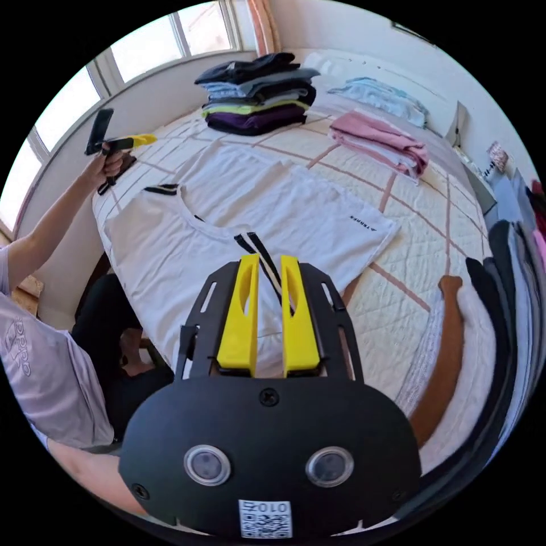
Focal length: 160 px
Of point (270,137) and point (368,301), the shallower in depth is point (368,301).
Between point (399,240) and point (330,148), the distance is 0.33 m.
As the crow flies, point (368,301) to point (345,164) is 0.35 m.
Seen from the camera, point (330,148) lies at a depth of 0.36 m.
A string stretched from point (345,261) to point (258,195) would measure 0.21 m.
